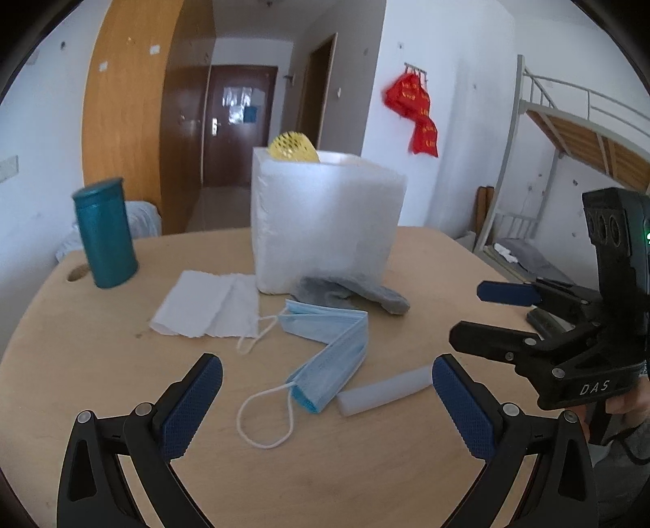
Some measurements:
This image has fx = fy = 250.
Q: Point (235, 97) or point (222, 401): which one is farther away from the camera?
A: Point (235, 97).
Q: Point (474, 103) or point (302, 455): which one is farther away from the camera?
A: Point (474, 103).
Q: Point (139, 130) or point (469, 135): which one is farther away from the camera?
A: Point (469, 135).
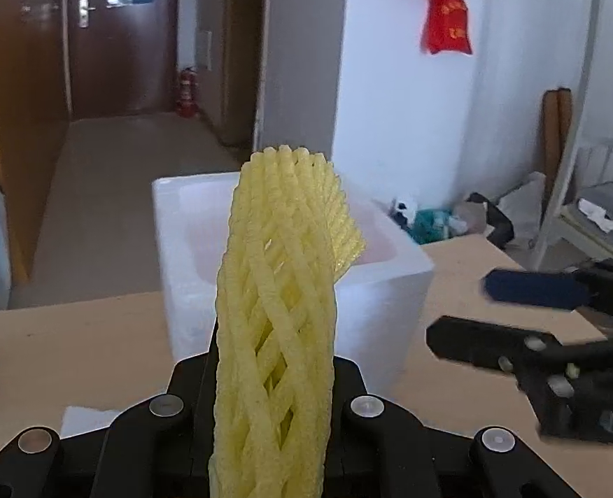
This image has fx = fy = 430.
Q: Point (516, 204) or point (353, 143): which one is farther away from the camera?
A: Point (516, 204).
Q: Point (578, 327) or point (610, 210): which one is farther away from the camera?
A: Point (610, 210).
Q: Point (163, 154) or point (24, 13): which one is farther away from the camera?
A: Point (163, 154).
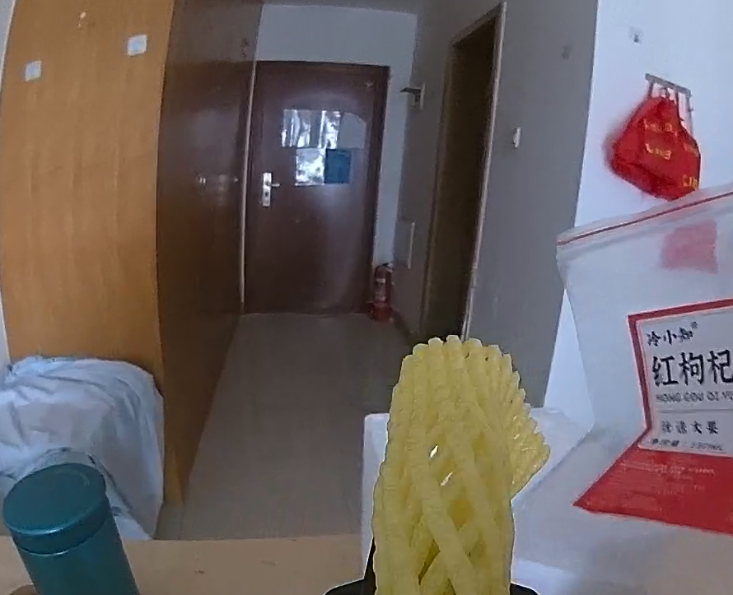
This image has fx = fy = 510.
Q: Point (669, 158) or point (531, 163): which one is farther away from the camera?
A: Point (531, 163).
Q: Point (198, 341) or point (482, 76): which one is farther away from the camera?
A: Point (482, 76).
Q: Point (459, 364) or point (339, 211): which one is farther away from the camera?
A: Point (339, 211).
